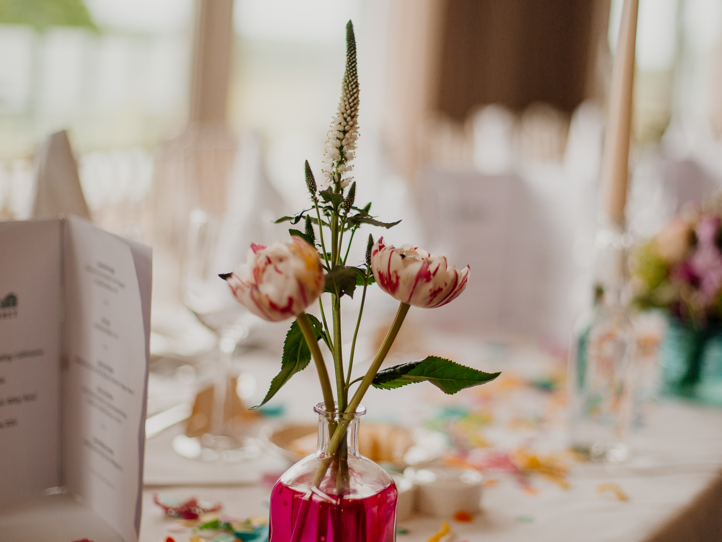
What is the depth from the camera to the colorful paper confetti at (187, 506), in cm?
82.5
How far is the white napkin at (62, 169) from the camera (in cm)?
90.4
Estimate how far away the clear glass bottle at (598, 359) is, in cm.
111.3
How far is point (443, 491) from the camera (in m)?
0.860
